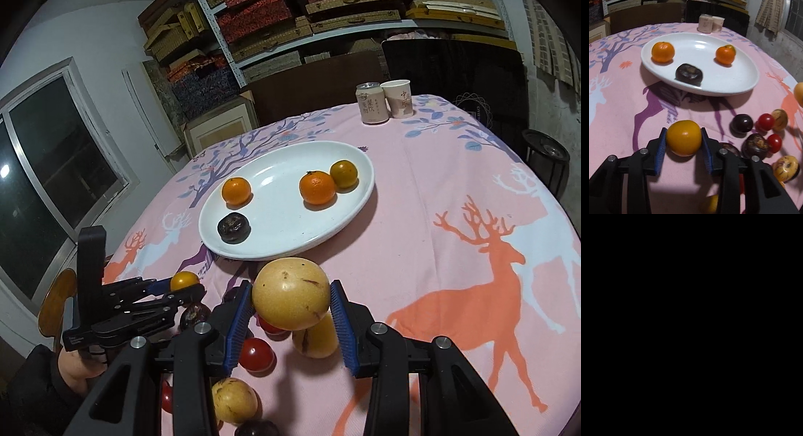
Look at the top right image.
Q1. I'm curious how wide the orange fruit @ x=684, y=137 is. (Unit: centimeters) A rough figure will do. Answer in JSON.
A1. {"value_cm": 4}

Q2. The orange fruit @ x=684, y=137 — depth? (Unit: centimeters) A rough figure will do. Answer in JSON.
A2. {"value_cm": 10}

